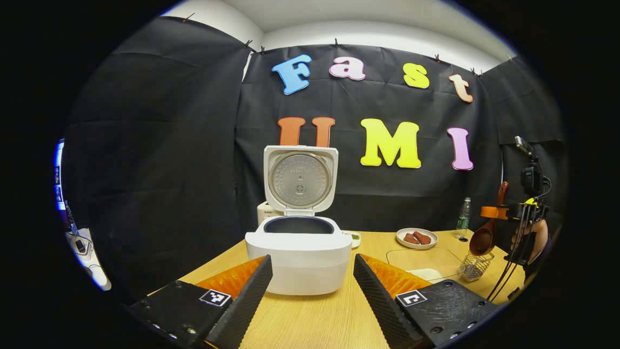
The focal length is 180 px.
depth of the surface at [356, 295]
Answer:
300 millimeters
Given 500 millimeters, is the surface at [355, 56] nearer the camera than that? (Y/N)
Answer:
N
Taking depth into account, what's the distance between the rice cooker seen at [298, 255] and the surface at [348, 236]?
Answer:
114 millimeters
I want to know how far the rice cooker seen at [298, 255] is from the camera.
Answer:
277 millimeters
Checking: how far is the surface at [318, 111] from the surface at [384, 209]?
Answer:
714 millimeters
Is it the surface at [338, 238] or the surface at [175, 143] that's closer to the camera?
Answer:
the surface at [338, 238]
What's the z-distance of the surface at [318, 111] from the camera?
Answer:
906 millimeters
